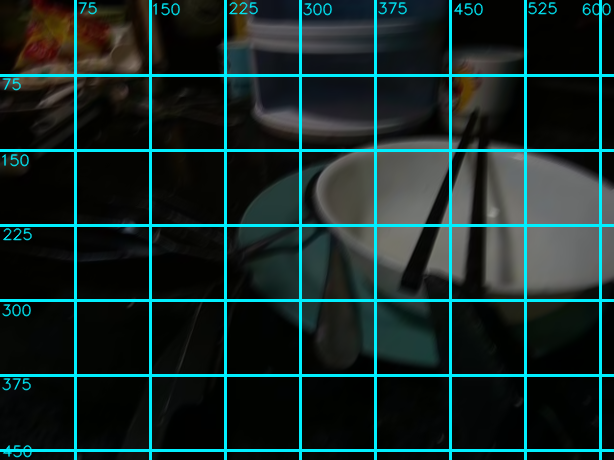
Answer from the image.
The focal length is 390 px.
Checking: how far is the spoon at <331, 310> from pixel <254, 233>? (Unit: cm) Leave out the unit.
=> 8.5
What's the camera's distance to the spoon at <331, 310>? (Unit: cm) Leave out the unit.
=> 18.8
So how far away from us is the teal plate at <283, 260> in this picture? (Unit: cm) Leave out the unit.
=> 23.0
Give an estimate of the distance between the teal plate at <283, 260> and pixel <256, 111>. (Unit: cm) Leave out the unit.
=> 32.5
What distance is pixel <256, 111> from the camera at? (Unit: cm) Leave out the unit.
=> 50.1
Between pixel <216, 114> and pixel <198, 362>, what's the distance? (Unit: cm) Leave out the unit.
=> 52.1
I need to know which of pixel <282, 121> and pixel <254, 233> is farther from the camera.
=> pixel <282, 121>
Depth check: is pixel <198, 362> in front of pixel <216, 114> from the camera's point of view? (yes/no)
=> yes
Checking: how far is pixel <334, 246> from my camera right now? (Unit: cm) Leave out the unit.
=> 23.8
